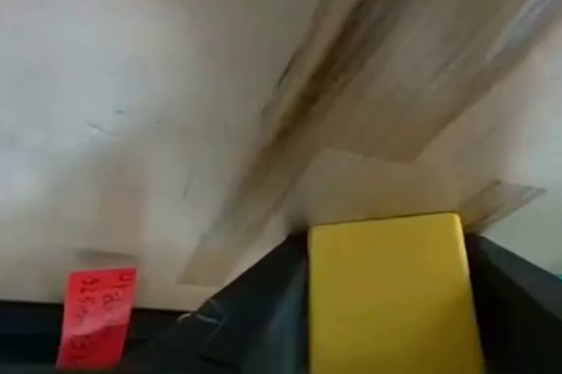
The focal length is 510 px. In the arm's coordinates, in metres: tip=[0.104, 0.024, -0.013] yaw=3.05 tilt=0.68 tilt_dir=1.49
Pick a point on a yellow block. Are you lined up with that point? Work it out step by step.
Yellow block: at (393, 305)
Going straight down, the gripper lands at: (397, 233)
Offset right in the picture ≈ -0.003 m
Offset up in the picture ≈ 0.014 m (as if seen from straight overhead; perspective puts the point's pixel below the landing spot)
Picture right, in the arm's axes = (cos(yaw), sin(yaw)) = (cos(3.05), sin(3.05)) = (-0.996, 0.091)
Picture up, in the arm's axes = (-sin(yaw), cos(yaw)) = (-0.091, -0.996)
Move = offset right × picture right + offset up × picture up = -0.003 × (-0.996, 0.091) + 0.014 × (-0.091, -0.996) = (0.002, -0.014) m
New position = tip + move = (0.104, 0.024) + (0.002, -0.014) = (0.106, 0.010) m
Distance to move = √(0.002² + (-0.014)²) = 0.014 m
Lined up (within 0.02 m)? 0.014 < 0.02, so yes
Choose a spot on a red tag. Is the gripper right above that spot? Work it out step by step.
Red tag: at (96, 316)
Going straight down, the gripper lands at: (397, 233)
Offset right in the picture ≈ -0.070 m
Offset up in the picture ≈ -0.014 m
Picture right, in the arm's axes = (cos(yaw), sin(yaw)) = (cos(3.05), sin(3.05)) = (-0.996, 0.091)
Picture up, in the arm's axes = (-sin(yaw), cos(yaw)) = (-0.091, -0.996)
Move = offset right × picture right + offset up × picture up = -0.070 × (-0.996, 0.091) + (-0.014) × (-0.091, -0.996) = (0.071, 0.008) m
New position = tip + move = (0.104, 0.024) + (0.071, 0.008) = (0.175, 0.032) m
Distance to move = √(0.071² + 0.008²) = 0.071 m
Lined up (within 0.02 m)? 0.071 ≥ 0.02, so no
